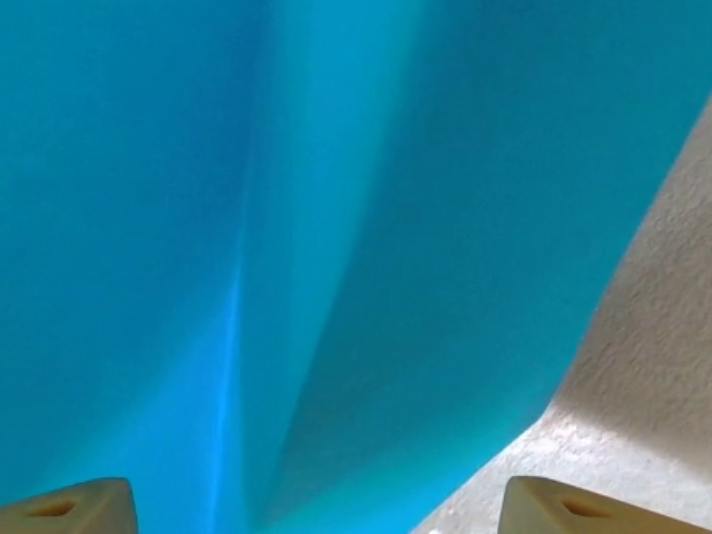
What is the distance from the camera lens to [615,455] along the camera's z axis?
10.5cm

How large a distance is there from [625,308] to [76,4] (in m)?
0.092

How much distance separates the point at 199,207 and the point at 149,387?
35mm

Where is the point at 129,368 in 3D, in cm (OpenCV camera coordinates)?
(-4.1, 1.8, 11.1)

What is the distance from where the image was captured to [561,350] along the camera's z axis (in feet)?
0.335

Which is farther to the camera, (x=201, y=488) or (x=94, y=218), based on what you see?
(x=201, y=488)

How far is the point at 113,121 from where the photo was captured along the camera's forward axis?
0.316 ft

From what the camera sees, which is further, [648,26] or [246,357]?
[246,357]

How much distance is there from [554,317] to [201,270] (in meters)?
0.058

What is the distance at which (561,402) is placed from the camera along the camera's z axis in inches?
4.19

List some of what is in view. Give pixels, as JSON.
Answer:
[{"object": "creased paper plane", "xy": [288, 186]}]

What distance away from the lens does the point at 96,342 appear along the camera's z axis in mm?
108

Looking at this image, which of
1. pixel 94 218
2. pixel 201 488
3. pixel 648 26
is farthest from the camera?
pixel 201 488

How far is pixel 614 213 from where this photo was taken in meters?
0.091

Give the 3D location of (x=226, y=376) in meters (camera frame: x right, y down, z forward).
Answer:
(-0.024, 0.021, 0.117)

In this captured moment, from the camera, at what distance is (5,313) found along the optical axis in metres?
0.102

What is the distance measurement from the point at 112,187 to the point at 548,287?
0.069 m

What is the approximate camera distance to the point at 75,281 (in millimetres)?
103
